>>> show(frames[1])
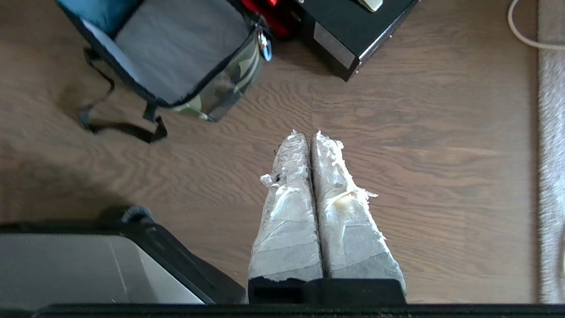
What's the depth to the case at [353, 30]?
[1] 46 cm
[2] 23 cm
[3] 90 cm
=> 1
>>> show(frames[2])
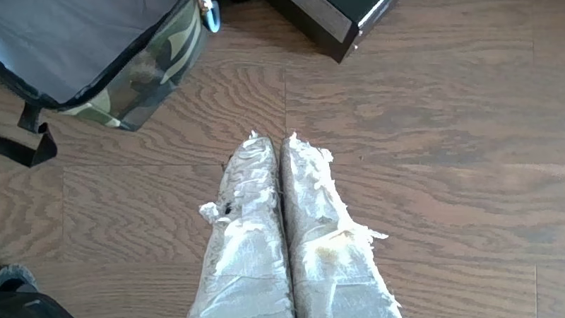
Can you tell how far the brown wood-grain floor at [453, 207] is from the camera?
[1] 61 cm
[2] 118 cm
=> 1
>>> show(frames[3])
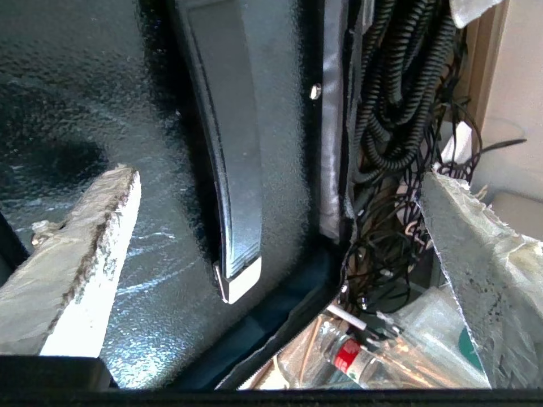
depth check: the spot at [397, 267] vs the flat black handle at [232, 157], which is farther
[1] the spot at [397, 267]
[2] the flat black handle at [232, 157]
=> 1
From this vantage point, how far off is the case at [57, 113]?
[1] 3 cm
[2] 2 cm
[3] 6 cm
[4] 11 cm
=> 4
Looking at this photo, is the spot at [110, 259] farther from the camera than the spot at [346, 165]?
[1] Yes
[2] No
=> 2
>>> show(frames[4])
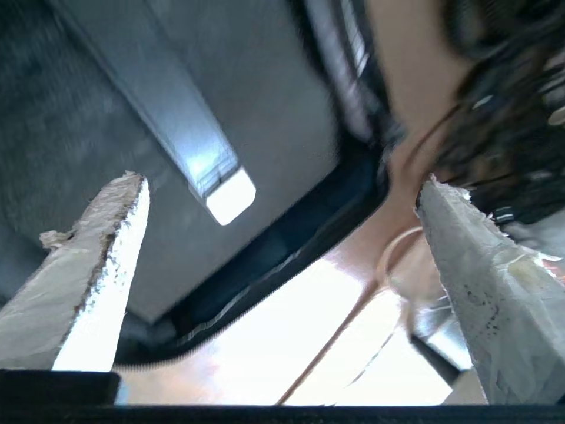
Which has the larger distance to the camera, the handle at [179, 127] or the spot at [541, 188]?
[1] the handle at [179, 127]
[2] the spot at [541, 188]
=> 2
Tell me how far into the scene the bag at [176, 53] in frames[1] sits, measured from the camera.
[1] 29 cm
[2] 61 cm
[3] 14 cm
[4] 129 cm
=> 2
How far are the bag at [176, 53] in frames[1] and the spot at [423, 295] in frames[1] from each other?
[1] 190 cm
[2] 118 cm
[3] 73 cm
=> 3
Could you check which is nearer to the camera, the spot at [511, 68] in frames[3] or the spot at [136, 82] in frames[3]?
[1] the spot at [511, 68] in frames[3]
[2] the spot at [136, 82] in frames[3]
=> 2
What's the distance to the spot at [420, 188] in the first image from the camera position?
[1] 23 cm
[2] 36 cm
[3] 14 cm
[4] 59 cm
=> 4
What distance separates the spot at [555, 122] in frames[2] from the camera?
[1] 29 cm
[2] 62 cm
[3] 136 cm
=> 2
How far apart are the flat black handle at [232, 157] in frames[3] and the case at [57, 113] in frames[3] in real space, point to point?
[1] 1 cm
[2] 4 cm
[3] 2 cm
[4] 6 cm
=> 4
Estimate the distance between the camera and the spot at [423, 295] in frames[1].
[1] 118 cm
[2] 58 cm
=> 2
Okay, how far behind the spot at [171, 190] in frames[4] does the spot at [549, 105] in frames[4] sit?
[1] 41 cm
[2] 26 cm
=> 1
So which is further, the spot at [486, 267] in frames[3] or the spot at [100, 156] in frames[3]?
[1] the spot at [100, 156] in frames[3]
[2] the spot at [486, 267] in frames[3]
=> 1
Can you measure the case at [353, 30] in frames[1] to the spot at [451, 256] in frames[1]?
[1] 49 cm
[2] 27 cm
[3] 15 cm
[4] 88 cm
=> 1
